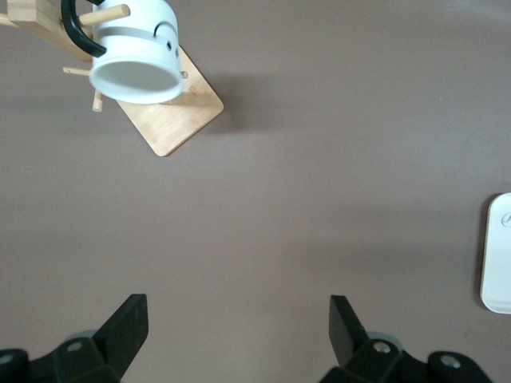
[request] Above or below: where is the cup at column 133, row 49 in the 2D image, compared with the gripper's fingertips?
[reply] Above.
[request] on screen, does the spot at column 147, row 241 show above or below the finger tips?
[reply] Above.
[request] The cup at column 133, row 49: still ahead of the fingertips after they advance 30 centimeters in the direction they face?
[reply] No.
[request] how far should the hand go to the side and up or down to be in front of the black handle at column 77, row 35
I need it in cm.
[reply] 15.3 centimeters to the left; 19.5 centimeters up.
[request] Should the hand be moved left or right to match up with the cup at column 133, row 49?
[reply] Left.
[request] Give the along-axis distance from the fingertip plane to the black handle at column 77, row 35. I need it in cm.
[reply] ~12.9 centimeters.
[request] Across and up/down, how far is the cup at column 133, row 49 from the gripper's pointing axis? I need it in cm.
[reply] 10.9 centimeters to the left; 18.9 centimeters up.
